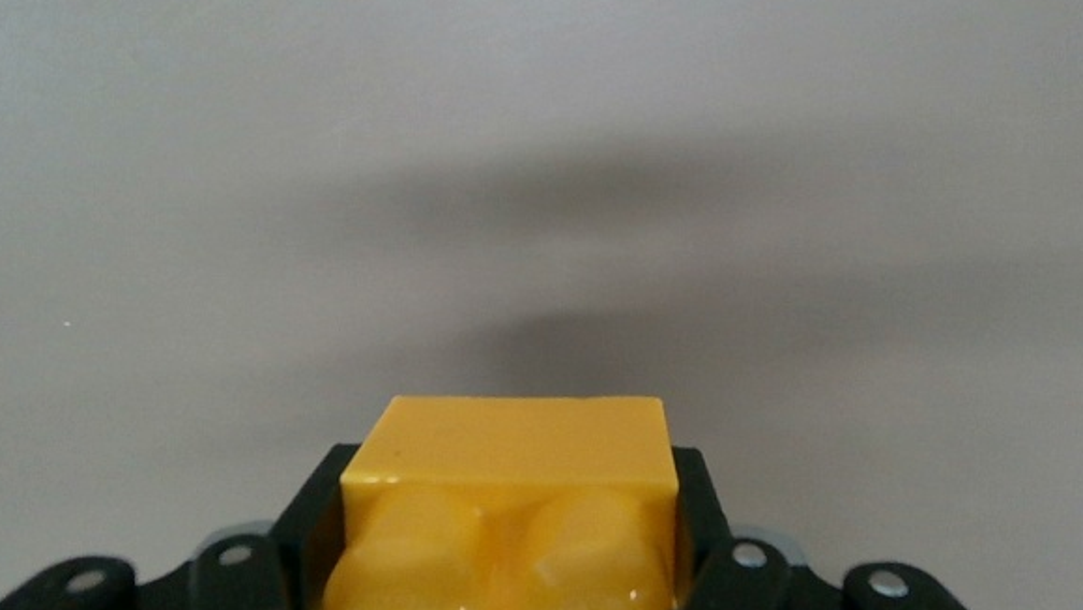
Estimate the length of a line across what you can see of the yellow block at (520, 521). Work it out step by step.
True size ≈ 6.1 cm
Edges: (346, 521), (674, 521)
Apparent size = 674 − 346 = 328 px
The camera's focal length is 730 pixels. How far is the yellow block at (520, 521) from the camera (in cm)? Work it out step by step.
Distance from the camera = focal length × true size / apparent size = 730 × 6.1 / 328 = 13.6 cm
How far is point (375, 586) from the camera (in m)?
0.11
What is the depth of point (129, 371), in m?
0.30
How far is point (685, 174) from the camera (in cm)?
26.8
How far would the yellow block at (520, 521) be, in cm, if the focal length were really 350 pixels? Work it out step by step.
Distance from the camera = focal length × true size / apparent size = 350 × 6.1 / 328 = 6.5 cm
